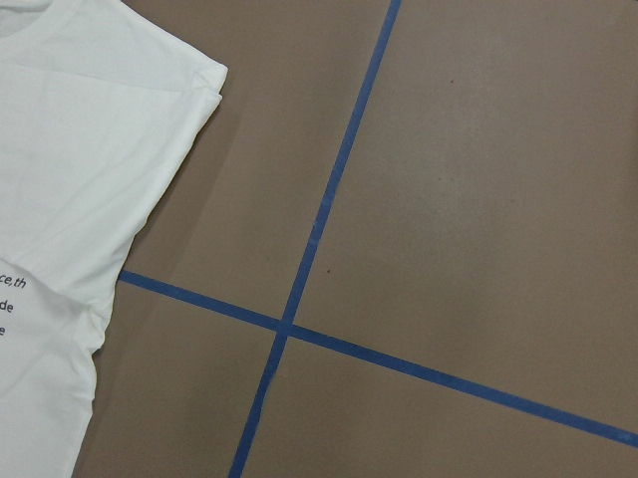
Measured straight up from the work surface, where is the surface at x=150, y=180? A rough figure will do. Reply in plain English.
It's 18mm up.
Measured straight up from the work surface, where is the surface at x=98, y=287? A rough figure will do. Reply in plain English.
It's 18mm up.
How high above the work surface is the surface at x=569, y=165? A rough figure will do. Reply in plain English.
It's 0mm up.
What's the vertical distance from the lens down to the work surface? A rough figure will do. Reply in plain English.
The camera is at 393mm.
